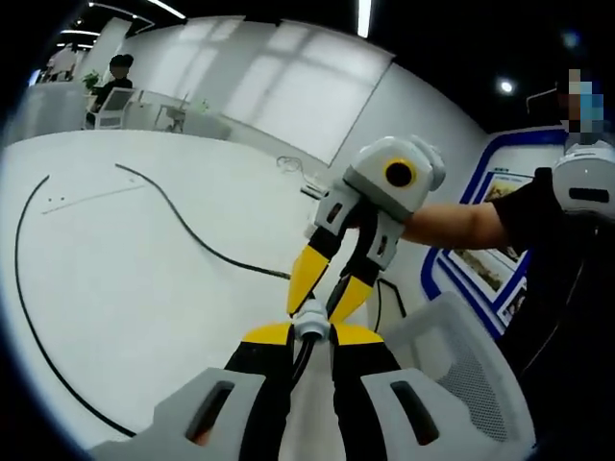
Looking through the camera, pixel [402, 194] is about 17.1 centimetres away.
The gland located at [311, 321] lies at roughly 10.5 centimetres from the camera.
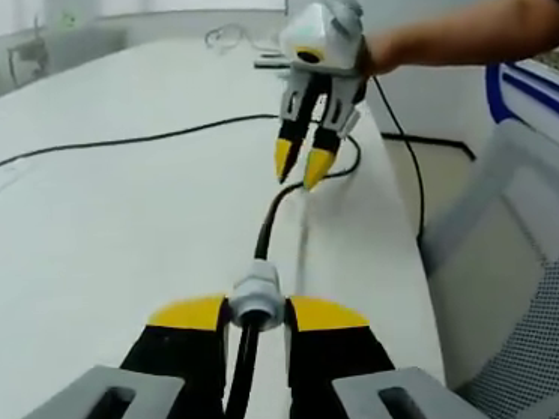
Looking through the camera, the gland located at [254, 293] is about 11.3 centimetres away.
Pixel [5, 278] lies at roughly 23.0 centimetres from the camera.
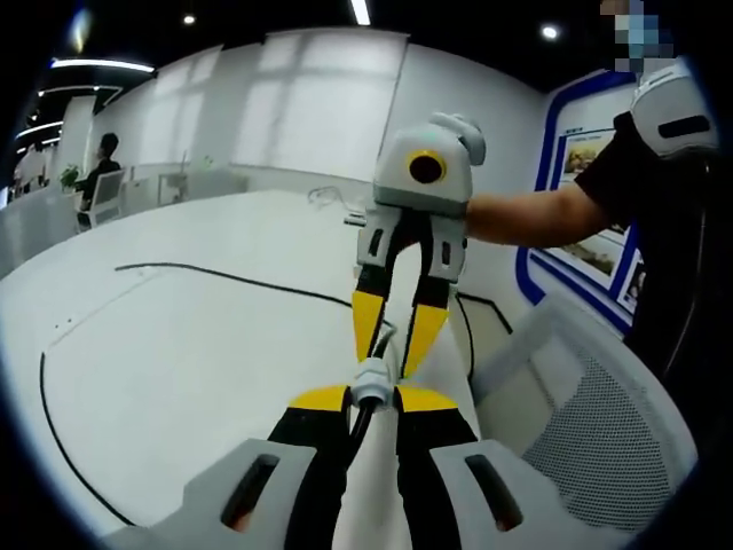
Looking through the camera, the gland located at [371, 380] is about 10.7 centimetres away.
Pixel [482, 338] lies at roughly 188.5 centimetres from the camera.
